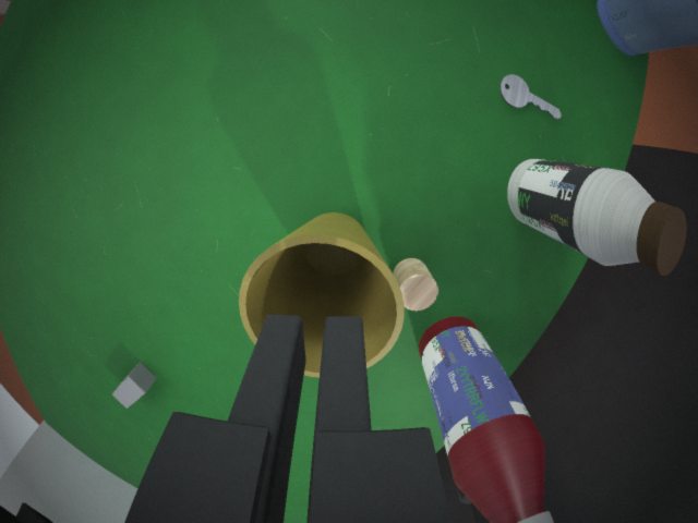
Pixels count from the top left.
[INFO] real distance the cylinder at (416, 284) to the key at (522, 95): 6.1in
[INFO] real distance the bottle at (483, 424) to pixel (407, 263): 4.5in
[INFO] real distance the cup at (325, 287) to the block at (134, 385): 9.7in
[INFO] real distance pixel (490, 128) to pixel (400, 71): 2.8in
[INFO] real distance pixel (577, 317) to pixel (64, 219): 31.9in
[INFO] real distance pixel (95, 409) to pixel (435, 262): 22.6in
